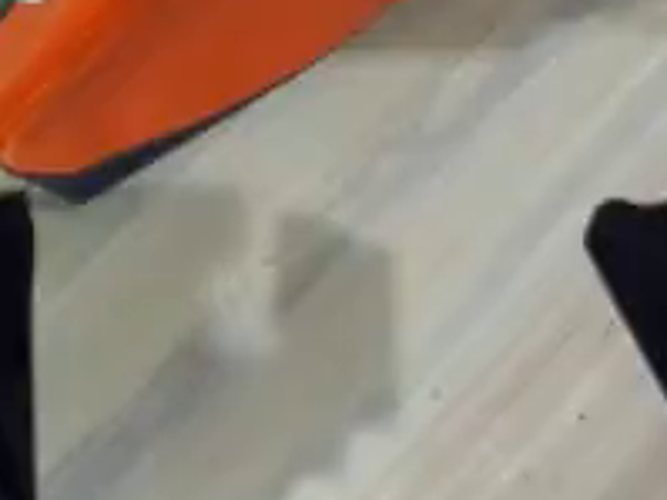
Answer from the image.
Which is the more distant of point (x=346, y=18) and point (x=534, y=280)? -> For point (x=346, y=18) versus point (x=534, y=280), the deeper object is point (x=534, y=280).
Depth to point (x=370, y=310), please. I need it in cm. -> The distance between the lens and point (x=370, y=310) is 48.7 cm.
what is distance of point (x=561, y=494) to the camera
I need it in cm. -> The distance from the camera to point (x=561, y=494) is 50.4 cm.
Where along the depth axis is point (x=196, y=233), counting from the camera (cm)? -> From where the picture was taken, point (x=196, y=233) is about 47.0 cm away.
